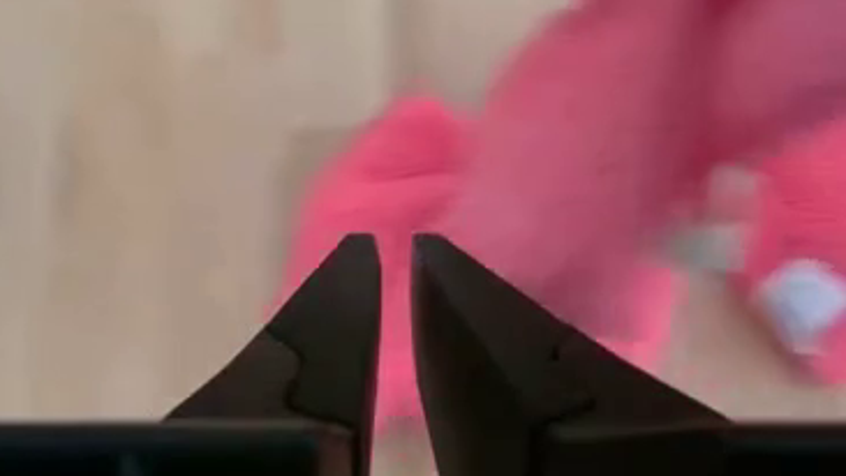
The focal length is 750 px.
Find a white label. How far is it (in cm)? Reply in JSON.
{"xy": [807, 299], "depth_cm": 22.7}
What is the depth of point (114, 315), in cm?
28.5
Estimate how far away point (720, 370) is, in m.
0.244
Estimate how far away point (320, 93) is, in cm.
29.9
